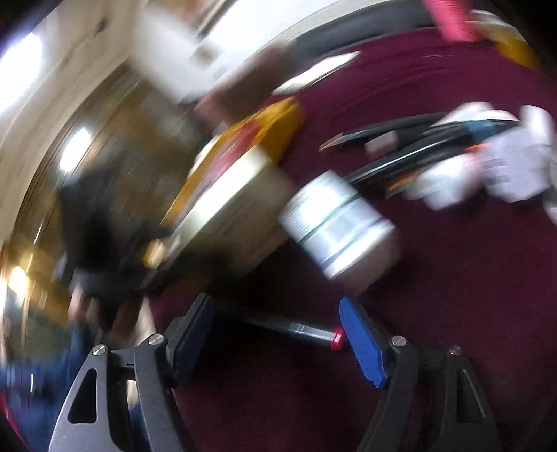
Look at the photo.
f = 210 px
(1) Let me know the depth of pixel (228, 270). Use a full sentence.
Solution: The z-distance from the camera to pixel (228, 270) is 17.3 cm.
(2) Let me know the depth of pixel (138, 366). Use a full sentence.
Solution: The z-distance from the camera to pixel (138, 366) is 5.3 cm.
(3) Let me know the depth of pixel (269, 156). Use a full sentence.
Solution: The z-distance from the camera to pixel (269, 156) is 26.9 cm.
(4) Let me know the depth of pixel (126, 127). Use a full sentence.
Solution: The z-distance from the camera to pixel (126, 127) is 215.8 cm.
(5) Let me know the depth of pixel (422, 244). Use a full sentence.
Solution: The z-distance from the camera to pixel (422, 244) is 10.7 cm.
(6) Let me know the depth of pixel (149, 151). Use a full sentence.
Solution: The z-distance from the camera to pixel (149, 151) is 247.2 cm.
